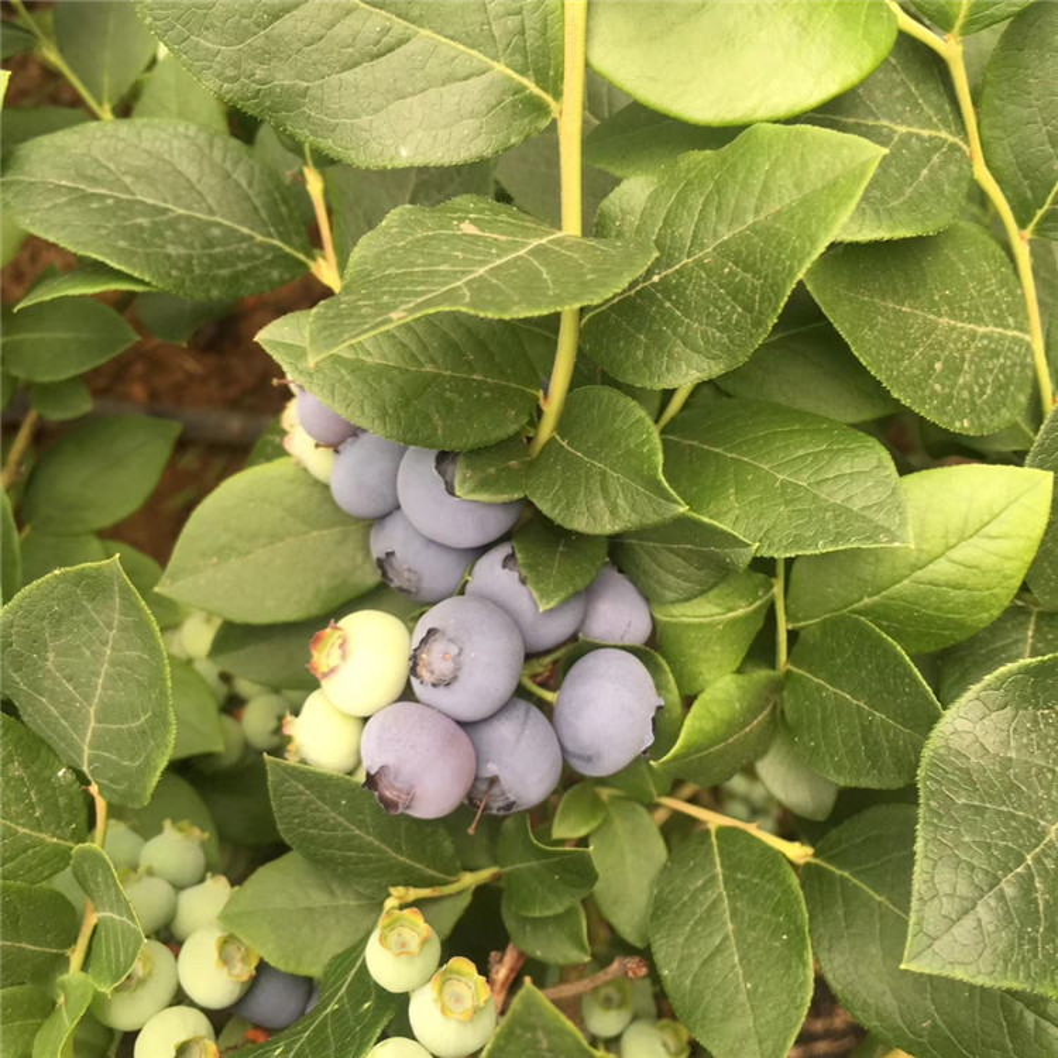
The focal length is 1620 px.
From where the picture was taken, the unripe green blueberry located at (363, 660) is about 21.2 centimeters away.
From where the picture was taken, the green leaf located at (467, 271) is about 16.8 centimeters away.
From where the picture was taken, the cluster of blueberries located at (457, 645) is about 20.3 centimeters away.
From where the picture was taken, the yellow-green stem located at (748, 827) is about 22.8 centimeters away.
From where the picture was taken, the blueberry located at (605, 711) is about 20.8 centimeters away.
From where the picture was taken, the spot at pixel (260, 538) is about 23.5 centimeters away.
